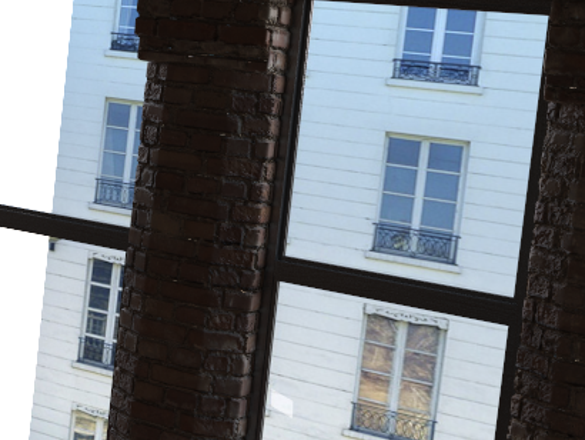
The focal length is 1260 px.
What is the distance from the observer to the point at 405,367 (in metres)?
4.40

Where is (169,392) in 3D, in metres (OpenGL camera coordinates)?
(-0.45, -0.62, -4.58)

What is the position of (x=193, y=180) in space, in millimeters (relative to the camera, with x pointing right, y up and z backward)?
(-353, 140, -4504)

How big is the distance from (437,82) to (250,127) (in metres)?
0.66

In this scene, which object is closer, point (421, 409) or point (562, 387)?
point (562, 387)

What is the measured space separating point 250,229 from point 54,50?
45.6 inches

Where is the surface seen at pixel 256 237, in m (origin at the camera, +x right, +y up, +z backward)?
(-0.13, -0.06, -4.50)

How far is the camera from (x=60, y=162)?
4969mm

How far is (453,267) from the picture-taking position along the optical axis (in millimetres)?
4340

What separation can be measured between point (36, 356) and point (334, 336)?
1.29m

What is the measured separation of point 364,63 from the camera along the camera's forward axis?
14.5 feet

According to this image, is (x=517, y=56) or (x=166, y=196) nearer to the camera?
(x=517, y=56)

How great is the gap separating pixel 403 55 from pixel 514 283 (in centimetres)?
84

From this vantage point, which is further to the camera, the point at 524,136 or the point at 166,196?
the point at 166,196

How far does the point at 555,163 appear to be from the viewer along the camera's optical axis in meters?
4.04

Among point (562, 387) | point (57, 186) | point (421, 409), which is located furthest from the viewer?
point (57, 186)

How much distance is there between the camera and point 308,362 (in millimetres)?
4546

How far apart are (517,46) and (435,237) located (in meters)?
0.69

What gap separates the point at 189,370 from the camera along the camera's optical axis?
4558 mm

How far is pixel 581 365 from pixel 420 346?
0.58 m

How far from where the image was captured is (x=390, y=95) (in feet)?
14.4

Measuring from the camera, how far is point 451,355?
14.2 ft

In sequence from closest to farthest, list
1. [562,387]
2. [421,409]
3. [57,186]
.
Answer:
[562,387] → [421,409] → [57,186]
